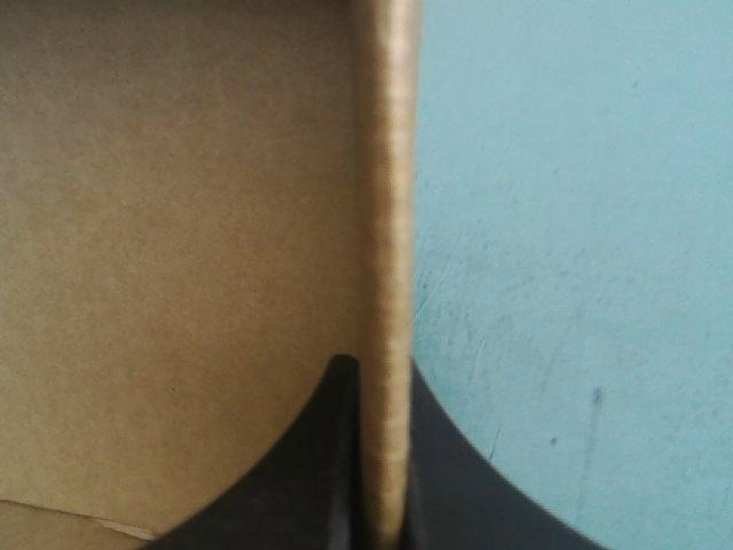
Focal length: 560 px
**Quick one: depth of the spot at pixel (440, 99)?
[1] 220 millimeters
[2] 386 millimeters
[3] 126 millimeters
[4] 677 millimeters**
2

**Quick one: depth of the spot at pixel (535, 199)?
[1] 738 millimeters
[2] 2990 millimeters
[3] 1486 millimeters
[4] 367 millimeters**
4

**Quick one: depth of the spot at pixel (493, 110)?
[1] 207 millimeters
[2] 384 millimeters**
2

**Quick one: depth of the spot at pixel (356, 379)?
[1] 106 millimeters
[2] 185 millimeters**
1

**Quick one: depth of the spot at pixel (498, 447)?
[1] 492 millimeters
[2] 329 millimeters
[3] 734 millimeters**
2

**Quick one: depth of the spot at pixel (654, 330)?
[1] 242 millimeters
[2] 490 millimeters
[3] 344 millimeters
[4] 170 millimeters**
3

